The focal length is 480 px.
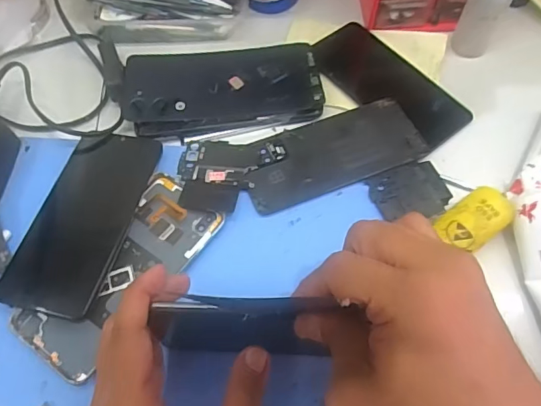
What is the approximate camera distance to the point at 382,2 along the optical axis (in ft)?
1.57

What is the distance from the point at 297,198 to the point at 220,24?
0.21 meters

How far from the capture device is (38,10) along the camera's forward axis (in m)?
0.49

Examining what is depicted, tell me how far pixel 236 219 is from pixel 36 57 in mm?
261

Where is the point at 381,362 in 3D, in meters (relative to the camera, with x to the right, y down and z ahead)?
(0.046, 0.066, 0.200)

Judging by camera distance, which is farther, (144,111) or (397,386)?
(144,111)

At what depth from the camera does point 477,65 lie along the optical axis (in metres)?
0.47

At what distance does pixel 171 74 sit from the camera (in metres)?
0.44

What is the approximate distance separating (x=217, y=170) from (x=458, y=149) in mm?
213

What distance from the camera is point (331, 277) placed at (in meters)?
0.22

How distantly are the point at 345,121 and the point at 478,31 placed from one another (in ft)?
0.53

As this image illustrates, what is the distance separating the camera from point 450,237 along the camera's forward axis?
347 mm

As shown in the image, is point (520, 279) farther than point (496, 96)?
No

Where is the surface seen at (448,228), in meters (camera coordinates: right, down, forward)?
(0.129, 0.019, 0.351)

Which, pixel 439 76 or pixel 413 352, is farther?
pixel 439 76

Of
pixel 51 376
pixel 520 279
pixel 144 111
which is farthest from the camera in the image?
pixel 144 111

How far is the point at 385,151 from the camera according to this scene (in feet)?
1.35

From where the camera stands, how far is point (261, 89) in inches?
17.14

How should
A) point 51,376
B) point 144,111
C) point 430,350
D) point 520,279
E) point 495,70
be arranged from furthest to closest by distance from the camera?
point 495,70
point 144,111
point 520,279
point 51,376
point 430,350

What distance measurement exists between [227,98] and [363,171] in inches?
5.46

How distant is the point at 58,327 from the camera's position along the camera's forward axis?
1.109ft

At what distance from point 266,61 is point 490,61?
22.3cm

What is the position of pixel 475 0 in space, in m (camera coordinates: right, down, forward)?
(0.188, -0.186, 0.443)
